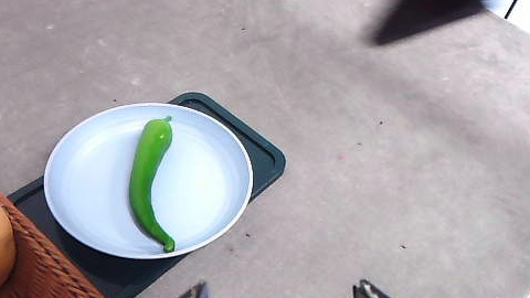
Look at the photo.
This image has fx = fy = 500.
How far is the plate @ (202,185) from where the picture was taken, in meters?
0.536 m
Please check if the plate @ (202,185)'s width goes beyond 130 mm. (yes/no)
yes
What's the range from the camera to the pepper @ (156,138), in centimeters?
53.1 cm
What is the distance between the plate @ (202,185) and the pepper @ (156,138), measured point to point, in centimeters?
7.0 cm
